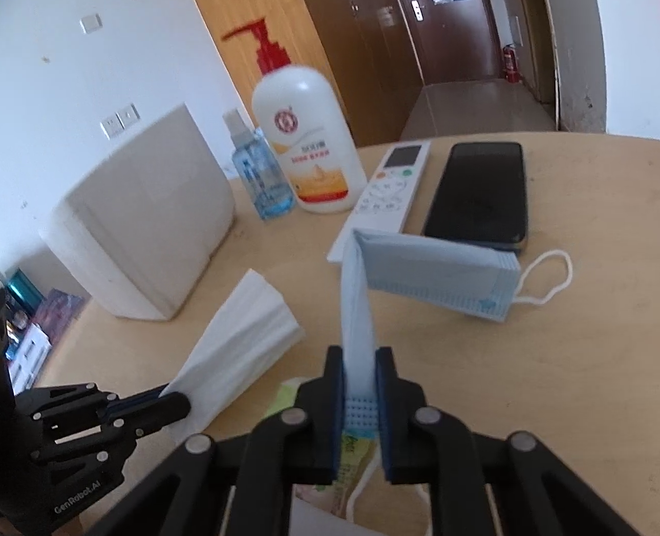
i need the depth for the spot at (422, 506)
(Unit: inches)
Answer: 4.2 in, roughly.
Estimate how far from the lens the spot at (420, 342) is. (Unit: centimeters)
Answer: It's roughly 17.1 cm from the lens.
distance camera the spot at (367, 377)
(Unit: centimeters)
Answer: It's about 10.3 cm away.
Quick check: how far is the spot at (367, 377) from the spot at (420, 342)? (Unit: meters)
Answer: Straight line: 0.078 m.
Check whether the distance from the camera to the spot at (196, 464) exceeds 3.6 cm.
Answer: Yes.
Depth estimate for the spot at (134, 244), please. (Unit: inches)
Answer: I'd say 9.7 in.
